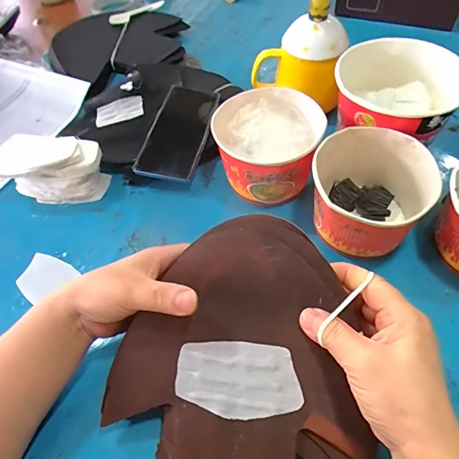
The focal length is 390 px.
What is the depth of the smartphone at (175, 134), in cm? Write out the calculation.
Edges: (192, 89), (159, 179)
Real span parallel to the image plane ≈ 12.6 cm
Span in pixels = √((192 − 159)² + (179 − 89)²) = 96 px
Depth = focal length × real span / span in pixels = 390 × 12.6 / 96 = 51.2 cm
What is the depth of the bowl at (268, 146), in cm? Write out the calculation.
Edges: (270, 86), (270, 205)
Real span parallel to the image plane ≈ 13.8 cm
Span in pixels = 205 − 86 = 119 px
Depth = focal length × real span / span in pixels = 390 × 13.8 / 119 = 45.2 cm
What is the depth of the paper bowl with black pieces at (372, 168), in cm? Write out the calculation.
Edges: (373, 126), (373, 258)
Real span parallel to the image plane ≈ 13.6 cm
Span in pixels = 258 − 126 = 132 px
Depth = focal length × real span / span in pixels = 390 × 13.6 / 132 = 40.2 cm
